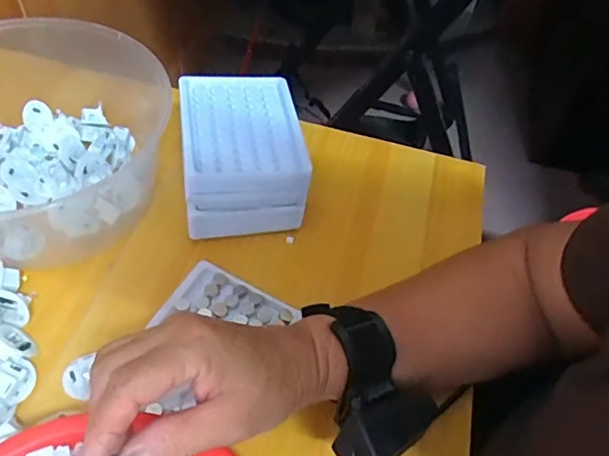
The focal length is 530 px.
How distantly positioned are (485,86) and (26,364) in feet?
4.342

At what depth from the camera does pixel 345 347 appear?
319 millimetres

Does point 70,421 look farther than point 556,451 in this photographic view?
No

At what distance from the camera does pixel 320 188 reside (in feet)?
1.656

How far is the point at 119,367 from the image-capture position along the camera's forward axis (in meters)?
0.257

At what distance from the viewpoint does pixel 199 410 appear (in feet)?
0.865

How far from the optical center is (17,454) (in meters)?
0.310

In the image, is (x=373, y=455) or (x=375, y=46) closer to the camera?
(x=373, y=455)

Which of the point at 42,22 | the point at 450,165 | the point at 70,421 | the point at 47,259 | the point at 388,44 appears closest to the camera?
the point at 70,421

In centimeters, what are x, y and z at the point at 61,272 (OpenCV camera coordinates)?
(-19.6, 3.6, 41.8)

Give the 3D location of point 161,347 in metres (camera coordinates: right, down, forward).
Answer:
(-0.072, 0.060, 0.261)

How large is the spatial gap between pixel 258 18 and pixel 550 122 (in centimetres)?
85.8

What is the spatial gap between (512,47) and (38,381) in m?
1.282

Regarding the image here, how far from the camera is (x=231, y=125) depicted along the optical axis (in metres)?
0.441

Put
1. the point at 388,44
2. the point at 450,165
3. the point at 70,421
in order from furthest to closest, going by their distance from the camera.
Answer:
the point at 388,44 → the point at 450,165 → the point at 70,421

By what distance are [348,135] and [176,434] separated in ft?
1.199

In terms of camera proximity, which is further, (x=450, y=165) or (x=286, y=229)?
(x=450, y=165)

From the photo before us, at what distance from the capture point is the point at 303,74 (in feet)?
4.686

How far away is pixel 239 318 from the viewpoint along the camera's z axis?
40.2 cm

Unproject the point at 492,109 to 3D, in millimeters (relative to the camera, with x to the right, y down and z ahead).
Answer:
(513, -324, 1455)

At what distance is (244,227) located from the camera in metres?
0.445

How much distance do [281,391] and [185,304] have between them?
149mm

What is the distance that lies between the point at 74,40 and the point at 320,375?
1.236 ft
